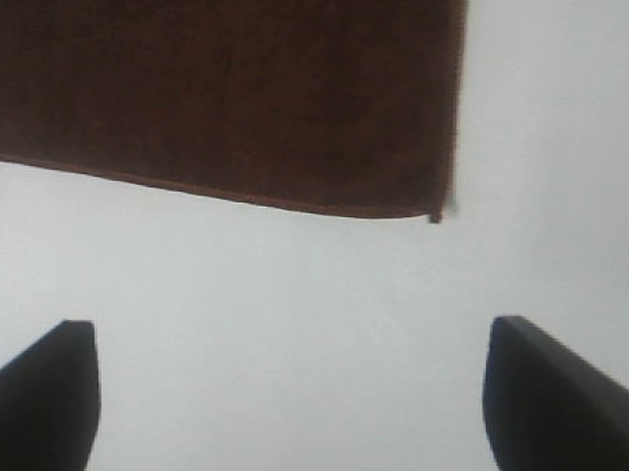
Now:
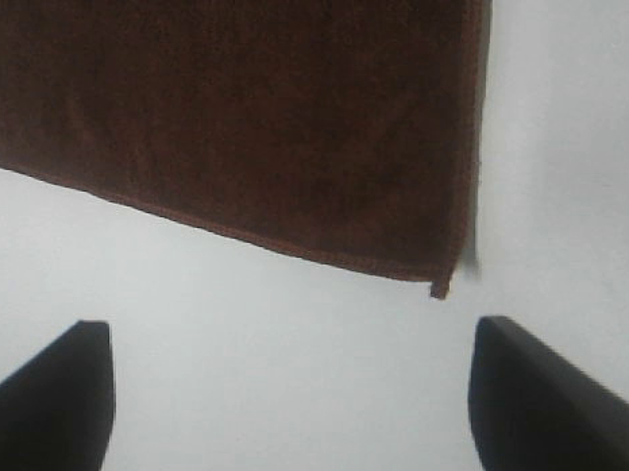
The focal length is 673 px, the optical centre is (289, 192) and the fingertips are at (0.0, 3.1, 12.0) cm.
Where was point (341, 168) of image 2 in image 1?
[350, 140]
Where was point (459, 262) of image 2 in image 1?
[446, 201]
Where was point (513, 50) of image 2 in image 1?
[483, 54]
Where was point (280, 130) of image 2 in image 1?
[295, 113]
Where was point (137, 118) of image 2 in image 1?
[152, 108]
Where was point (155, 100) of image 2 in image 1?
[174, 93]
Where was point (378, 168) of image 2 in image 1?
[381, 138]
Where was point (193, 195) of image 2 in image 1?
[207, 169]
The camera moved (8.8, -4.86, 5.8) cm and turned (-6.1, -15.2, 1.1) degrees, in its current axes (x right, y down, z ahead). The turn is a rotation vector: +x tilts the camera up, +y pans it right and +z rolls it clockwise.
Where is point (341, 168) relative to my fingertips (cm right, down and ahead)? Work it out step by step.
In image 1: (350, 140)
Lens distortion: small
Without the rotation = (350, 140) rotated by (6.1, 15.2, -1.1) degrees = (540, 58)
Parallax in x = 540 - 341 = 199 px
Pixels from centre = 540 - 289 = 251 px
Depth = (focal length × move right - pixels from centre × move ahead) / parallax = (673 × 8.8 - 251 × 5.8) / 199 = (5922.4 - 1455.8) / 199 = 4466.6 / 199 = 22.4 cm
Right of the camera = (x - centre x) × depth / focal length = (341 - 289) × 22.4 / 673 = 1.7 cm
Down from the camera = (y - centre y) × depth / focal length = (168 - 192) × 22.4 / 673 = -0.8 cm
From the fingertips = (right, down, depth) - fingertips = (1.7, -0.8, 22.4) - (0.0, 3.1, 12.0) = (1.7, -3.9, 10.4) cm
Between the fingers? no
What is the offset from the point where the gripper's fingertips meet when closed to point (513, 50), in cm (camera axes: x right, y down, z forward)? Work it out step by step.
In image 1: (483, 54)
Lens distortion: small
Without the rotation = (483, 54) rotated by (6.1, 15.2, -1.1) degrees = (704, -52)
Parallax in x = 704 - 513 = 191 px
Pixels from centre = 704 - 289 = 415 px
Depth = (focal length × move right - pixels from centre × move ahead) / parallax = (673 × 8.8 - 415 × 5.8) / 191 = (5922.4 - 2407) / 191 = 3515.4 / 191 = 18.4 cm
Right of the camera = (x - centre x) × depth / focal length = (513 - 289) × 18.4 / 673 = 6.1 cm
Down from the camera = (y - centre y) × depth / focal length = (50 - 192) × 18.4 / 673 = -3.9 cm
From the fingertips = (right, down, depth) - fingertips = (6.1, -3.9, 18.4) - (0.0, 3.1, 12.0) = (6.1, -7.0, 6.4) cm
Between the fingers? no
